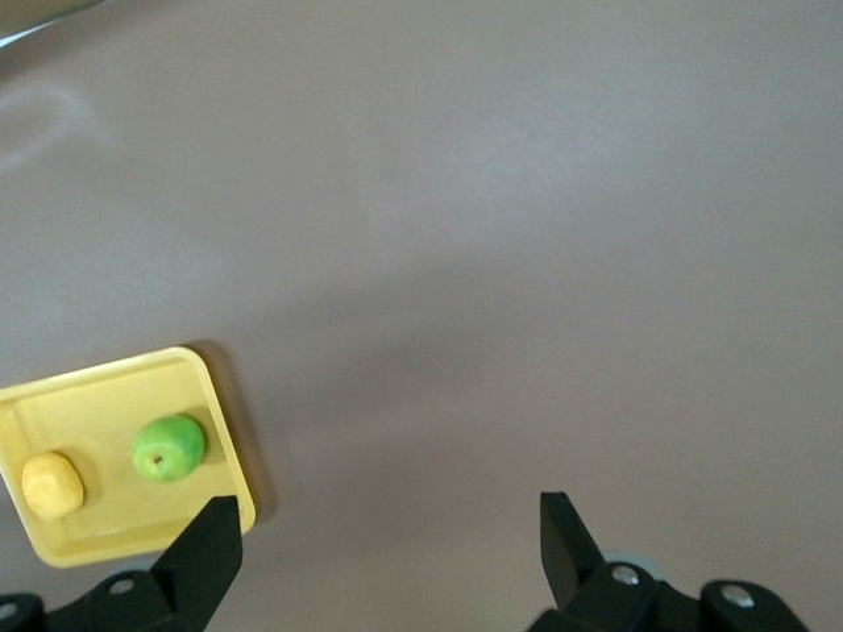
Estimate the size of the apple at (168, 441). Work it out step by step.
True span ≈ 7.8 cm
Endpoints: (168, 416), (168, 481)
Span in pixels = 481 - 416 = 65 px
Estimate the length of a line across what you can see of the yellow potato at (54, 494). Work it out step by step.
True span ≈ 8.9 cm
Endpoints: (39, 454), (63, 516)
Span in pixels = sqrt((63 - 39)^2 + (516 - 454)^2) = 66 px
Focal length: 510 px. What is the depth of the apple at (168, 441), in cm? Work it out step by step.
Distance = focal length * true span / span in pixels = 510 * 7.8 / 65 = 61.2 cm
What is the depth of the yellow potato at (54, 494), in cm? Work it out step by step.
Distance = focal length * true span / span in pixels = 510 * 8.9 / 66 = 68.8 cm
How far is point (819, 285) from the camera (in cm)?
56.5
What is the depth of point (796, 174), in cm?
54.5
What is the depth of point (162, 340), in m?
0.656
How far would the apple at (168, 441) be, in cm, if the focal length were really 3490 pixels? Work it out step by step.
Distance = focal length * true span / span in pixels = 3490 * 7.8 / 65 = 418.8 cm
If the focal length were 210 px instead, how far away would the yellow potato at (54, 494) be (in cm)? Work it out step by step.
Distance = focal length * true span / span in pixels = 210 * 8.9 / 66 = 28.3 cm
